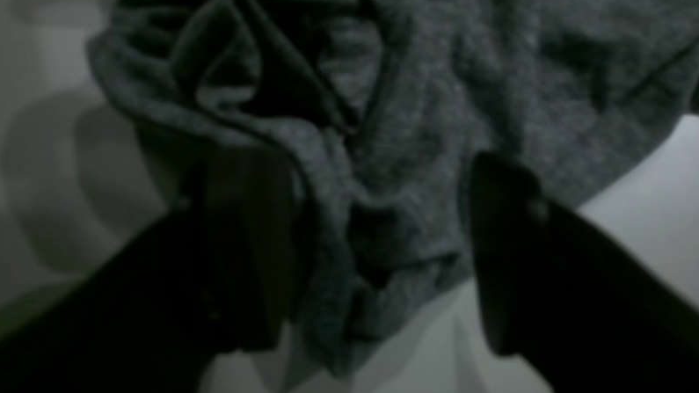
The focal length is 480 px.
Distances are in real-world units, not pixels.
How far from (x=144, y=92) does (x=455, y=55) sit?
88 millimetres

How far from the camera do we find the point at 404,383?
6.02 inches

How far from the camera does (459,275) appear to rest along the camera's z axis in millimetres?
159

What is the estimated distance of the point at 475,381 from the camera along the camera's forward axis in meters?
0.16

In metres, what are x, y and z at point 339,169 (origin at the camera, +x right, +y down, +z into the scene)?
(-0.002, -0.007, 0.130)

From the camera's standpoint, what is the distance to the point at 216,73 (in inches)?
4.93

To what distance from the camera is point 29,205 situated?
0.15 meters

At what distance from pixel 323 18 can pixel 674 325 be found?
0.371 ft

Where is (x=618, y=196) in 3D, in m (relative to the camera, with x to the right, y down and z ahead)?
(0.101, 0.000, 0.175)

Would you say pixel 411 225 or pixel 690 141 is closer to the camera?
pixel 411 225

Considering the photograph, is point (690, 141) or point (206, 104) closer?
point (206, 104)

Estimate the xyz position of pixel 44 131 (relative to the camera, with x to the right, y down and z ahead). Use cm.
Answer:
(-9.2, -1.9, 15.2)

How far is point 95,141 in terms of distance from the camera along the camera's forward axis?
6.05 inches

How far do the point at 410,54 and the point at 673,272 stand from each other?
131 millimetres

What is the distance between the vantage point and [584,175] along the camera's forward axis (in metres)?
0.17

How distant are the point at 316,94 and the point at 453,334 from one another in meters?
0.09

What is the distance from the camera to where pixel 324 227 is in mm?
126

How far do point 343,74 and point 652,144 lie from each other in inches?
4.64

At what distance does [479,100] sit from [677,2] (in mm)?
86

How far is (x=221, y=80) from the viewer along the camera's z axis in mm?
127
